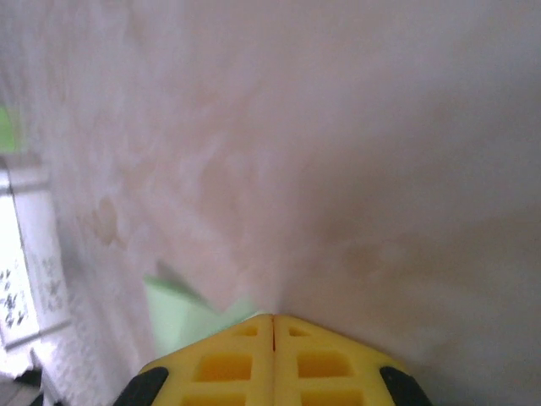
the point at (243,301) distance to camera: 4.1 inches
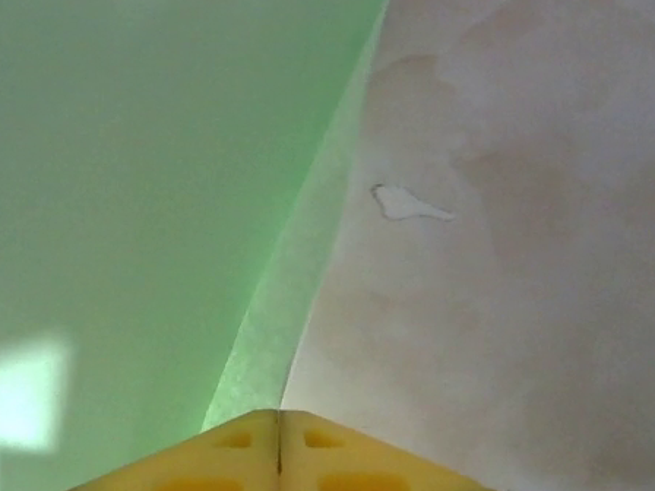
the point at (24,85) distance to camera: 4.8 inches
